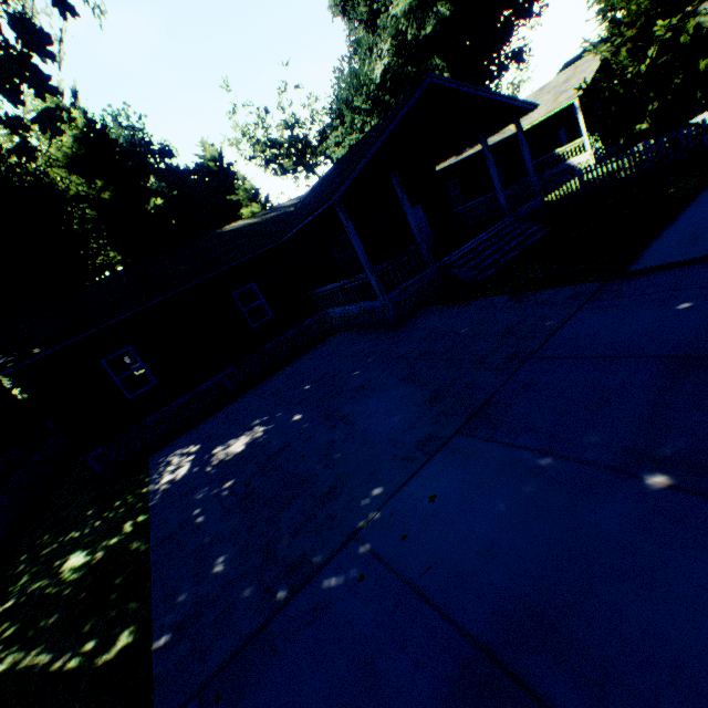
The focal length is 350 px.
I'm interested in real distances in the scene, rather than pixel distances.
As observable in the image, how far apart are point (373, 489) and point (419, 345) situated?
5055 mm

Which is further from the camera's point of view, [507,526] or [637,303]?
[637,303]

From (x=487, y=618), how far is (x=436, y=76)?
1457 centimetres

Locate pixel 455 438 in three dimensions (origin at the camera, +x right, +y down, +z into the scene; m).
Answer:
(1.51, 1.26, 5.28)

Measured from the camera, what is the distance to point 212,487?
25.2 ft

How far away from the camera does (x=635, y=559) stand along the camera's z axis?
2.81 m

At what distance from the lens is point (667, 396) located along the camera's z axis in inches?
159

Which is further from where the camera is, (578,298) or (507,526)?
(578,298)

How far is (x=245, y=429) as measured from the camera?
10.0m

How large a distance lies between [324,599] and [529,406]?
12.0ft

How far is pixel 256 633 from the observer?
3893 millimetres

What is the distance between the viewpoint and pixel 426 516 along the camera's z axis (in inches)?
166

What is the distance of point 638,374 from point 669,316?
158 centimetres

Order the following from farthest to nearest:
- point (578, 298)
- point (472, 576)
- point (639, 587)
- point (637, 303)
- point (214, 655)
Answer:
point (578, 298) > point (637, 303) > point (214, 655) > point (472, 576) > point (639, 587)

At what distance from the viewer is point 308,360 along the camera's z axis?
1375 cm

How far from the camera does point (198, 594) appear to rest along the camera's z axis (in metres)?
4.89

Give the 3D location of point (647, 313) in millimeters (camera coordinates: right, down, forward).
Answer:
(4751, -653, 5727)

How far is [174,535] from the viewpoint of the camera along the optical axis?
662cm

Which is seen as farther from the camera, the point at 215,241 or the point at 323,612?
the point at 215,241

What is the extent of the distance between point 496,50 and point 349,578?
187ft

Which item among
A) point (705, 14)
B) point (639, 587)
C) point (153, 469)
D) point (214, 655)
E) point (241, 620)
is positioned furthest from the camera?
point (705, 14)

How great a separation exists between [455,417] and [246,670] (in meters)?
4.12

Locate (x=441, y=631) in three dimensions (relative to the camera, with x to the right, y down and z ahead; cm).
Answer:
(74, 234, 299)
